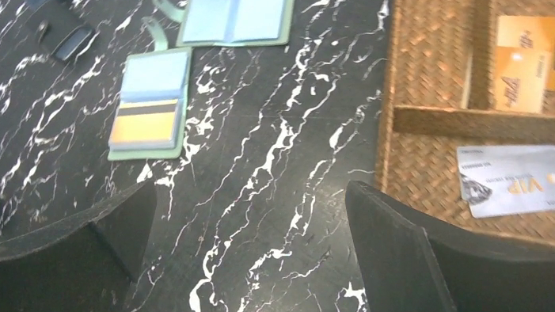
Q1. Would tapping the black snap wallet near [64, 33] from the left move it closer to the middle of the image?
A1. yes

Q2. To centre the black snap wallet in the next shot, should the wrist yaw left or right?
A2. left

